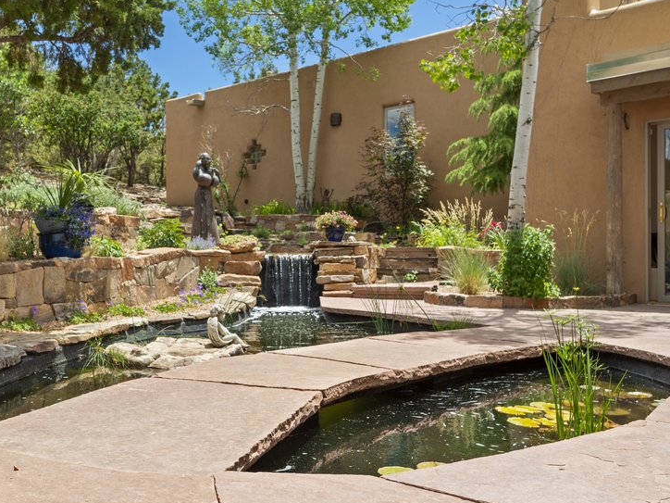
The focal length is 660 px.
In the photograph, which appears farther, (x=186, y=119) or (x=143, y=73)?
(x=143, y=73)

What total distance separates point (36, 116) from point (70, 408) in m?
17.5

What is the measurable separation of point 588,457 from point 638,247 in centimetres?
679

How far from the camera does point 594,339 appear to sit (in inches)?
182

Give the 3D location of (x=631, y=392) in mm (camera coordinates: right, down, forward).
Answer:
(1556, 756, 3771)

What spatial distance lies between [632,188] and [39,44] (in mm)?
7236

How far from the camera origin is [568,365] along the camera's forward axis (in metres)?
3.28

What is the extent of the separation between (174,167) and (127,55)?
28.9ft

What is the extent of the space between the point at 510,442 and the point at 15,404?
95.9 inches

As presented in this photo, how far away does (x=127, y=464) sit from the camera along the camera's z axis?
1.84 m

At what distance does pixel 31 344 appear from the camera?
432cm

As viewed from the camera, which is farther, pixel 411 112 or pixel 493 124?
pixel 411 112

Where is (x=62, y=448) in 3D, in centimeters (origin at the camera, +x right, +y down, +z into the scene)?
(-86, 62, 196)

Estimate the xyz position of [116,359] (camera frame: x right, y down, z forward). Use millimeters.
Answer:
(-1499, 739, 4330)

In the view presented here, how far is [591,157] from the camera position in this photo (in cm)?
876

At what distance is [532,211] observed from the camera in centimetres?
935

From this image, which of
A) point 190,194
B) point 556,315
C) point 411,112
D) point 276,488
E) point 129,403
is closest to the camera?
point 276,488

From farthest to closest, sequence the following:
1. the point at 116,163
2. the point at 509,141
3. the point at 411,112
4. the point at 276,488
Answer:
the point at 116,163, the point at 411,112, the point at 509,141, the point at 276,488

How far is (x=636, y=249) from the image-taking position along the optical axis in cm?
833

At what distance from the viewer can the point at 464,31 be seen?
25.6 feet

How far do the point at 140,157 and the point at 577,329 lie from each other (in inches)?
815

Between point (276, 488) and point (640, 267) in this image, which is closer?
point (276, 488)

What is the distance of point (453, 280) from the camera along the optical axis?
7961 millimetres
